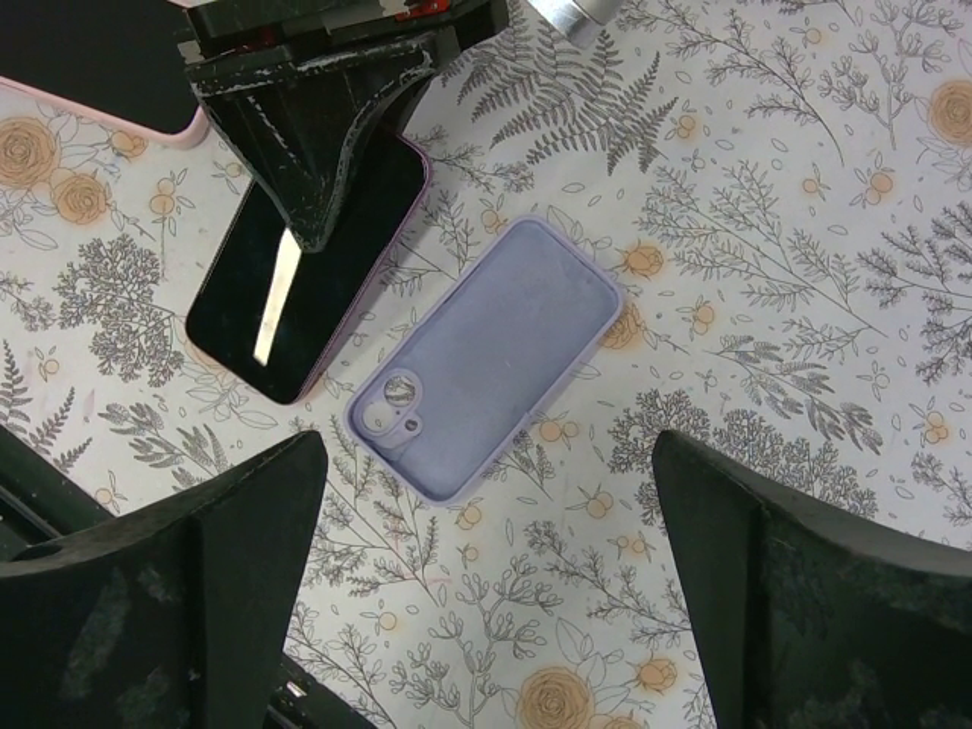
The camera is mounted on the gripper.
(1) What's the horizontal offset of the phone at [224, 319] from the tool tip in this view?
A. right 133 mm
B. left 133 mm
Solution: B
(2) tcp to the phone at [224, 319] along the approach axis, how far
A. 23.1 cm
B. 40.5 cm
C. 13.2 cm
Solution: C
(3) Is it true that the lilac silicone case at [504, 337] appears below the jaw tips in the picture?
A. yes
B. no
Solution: B
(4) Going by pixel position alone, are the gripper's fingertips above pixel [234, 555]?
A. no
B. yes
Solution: B
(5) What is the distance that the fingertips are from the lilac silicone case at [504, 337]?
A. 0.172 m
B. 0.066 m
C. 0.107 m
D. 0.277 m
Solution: A
